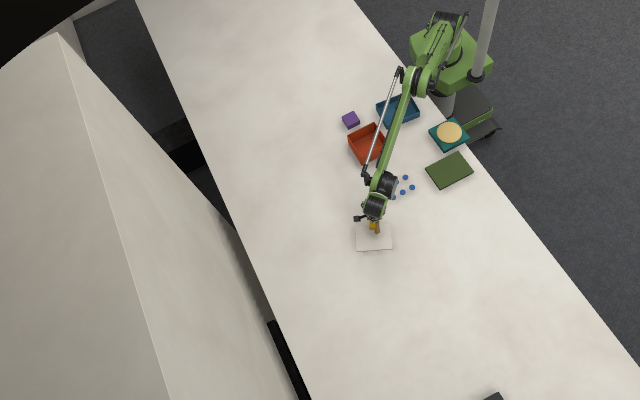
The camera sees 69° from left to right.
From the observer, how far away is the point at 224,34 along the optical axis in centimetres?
271.7

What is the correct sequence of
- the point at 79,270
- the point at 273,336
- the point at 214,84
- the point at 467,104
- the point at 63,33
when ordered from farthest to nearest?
the point at 63,33, the point at 467,104, the point at 214,84, the point at 273,336, the point at 79,270

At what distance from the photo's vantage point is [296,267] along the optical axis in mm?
2067

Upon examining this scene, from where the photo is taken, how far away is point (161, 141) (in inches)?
118.70

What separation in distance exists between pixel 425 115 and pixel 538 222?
104.8cm

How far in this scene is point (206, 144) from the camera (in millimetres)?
2414

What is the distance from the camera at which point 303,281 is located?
2.036 m

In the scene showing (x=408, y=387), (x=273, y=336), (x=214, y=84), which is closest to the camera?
(x=408, y=387)

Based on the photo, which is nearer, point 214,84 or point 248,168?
point 248,168

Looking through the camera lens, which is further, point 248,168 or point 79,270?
point 248,168

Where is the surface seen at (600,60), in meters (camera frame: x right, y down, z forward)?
(1.896, -0.943, 3.126)

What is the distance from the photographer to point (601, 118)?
295.1 cm

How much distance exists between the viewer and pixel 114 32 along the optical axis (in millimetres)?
3936

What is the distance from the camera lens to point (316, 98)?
243.1cm

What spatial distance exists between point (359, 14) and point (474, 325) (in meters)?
1.782

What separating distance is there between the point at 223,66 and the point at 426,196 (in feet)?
4.481

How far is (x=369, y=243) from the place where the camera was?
2055 mm

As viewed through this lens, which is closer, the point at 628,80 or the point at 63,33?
the point at 628,80

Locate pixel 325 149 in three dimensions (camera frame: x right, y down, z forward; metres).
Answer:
(0.027, -0.251, 2.295)

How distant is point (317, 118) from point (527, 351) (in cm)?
142.2

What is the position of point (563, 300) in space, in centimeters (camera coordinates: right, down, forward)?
(97.3, 40.1, 184.7)

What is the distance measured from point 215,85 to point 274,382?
1.619 metres

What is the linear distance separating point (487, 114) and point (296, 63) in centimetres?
121.7
